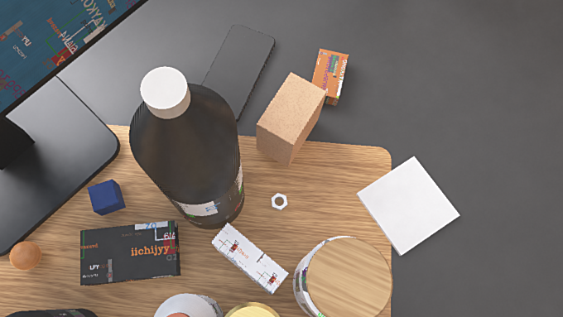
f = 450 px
[INFO] the box near (x=249, y=259) depth (millimetres): 479
[INFO] the tile near (x=407, y=205) depth (millimetres): 583
[INFO] camera-to-pixel (x=456, y=181) distance (millimetres): 604
[INFO] pixel (x=234, y=314) depth (from camera) (millimetres): 421
[INFO] line length the box near (x=249, y=259) to pixel (x=200, y=204) (millimetres): 99
